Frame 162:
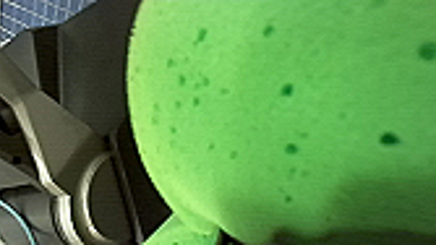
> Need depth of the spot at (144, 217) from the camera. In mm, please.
256
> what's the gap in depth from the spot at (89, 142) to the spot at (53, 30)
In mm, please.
164
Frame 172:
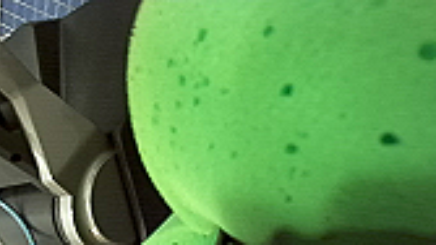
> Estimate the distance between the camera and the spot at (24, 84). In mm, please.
203
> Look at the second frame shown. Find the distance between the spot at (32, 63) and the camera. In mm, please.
367
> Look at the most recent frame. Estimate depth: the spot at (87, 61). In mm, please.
357
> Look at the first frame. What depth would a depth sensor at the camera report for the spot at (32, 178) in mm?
211
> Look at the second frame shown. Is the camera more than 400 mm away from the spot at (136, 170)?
no
